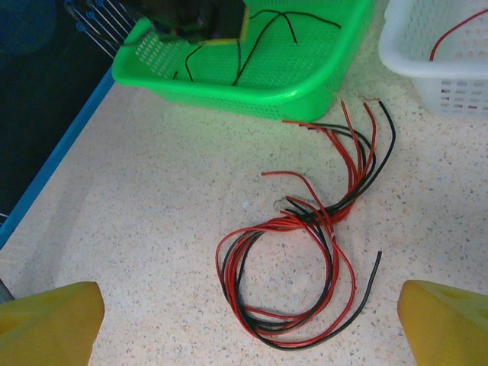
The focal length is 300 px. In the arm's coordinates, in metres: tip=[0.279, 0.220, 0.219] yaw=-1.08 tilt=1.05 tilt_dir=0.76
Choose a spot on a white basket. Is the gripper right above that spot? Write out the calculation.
White basket: at (442, 84)
Going straight down, the gripper lands at: (351, 335)
Error right in the image ≈ 0.111 m
Error up in the image ≈ 0.168 m
Image right, in the arm's axes = (cos(yaw), sin(yaw)) = (cos(-1.08), sin(-1.08)) = (0.471, -0.882)
Image up, in the arm's axes = (-sin(yaw), cos(yaw)) = (0.882, 0.471)
Move = error right · image right + error up · image up = 0.111 · (0.471, -0.882) + 0.168 · (0.882, 0.471) = (0.200, -0.019) m
Goal = tip + move = (0.279, 0.220) + (0.200, -0.019) = (0.479, 0.201) m
Distance to move = √(0.200² + (-0.019)²) = 0.201 m
Lined up (within 0.02 m)? 0.201 ≥ 0.02, so no
